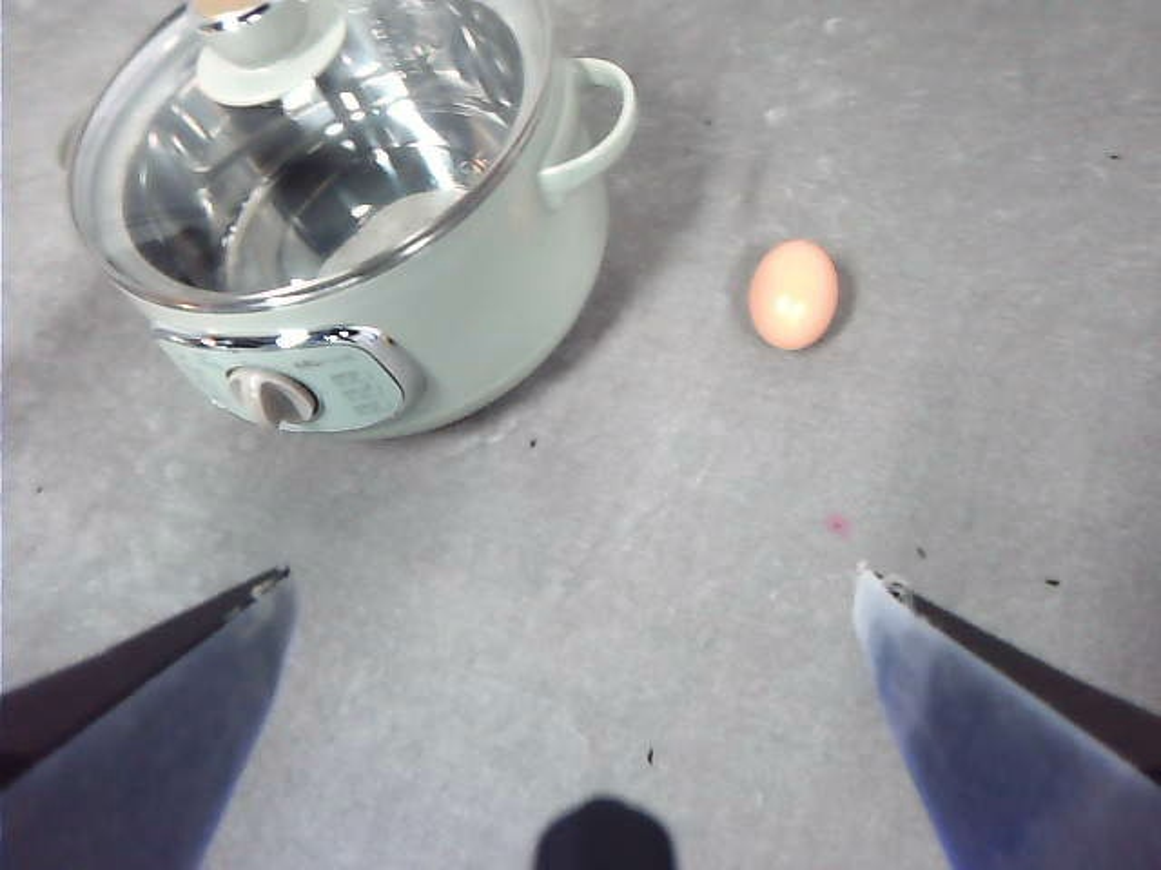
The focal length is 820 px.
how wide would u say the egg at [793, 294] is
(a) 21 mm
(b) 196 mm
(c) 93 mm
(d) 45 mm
d
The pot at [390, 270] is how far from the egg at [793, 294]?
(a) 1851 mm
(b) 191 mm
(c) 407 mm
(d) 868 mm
b
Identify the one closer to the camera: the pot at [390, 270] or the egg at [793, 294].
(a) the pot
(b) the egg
a
